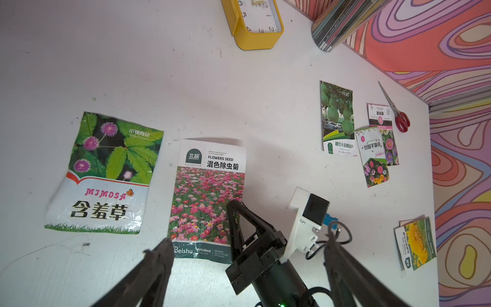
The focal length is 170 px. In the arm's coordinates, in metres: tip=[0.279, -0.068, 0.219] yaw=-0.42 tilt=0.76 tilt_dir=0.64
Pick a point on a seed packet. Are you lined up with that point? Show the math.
Seed packet: pixel (99, 199)
Where the gripper would land if lowered vertically: (193, 206)
Error right in the image ≈ -0.122 m
Error up in the image ≈ 0.014 m
Image right, in the arm's axes = (cos(yaw), sin(yaw)) = (cos(-0.42), sin(-0.42)) = (0.913, -0.408)
Image up, in the arm's axes = (-sin(yaw), cos(yaw)) = (0.408, 0.913)
Move = error right · image right + error up · image up = -0.122 · (0.913, -0.408) + 0.014 · (0.408, 0.913) = (-0.106, 0.063) m
Goal = tip + move = (0.279, -0.068) + (-0.106, 0.063) = (0.173, -0.005) m
Length of the move = √((-0.106)² + 0.063²) = 0.123 m
Lined up (within 0.02 m)? 0.123 ≥ 0.02, so no
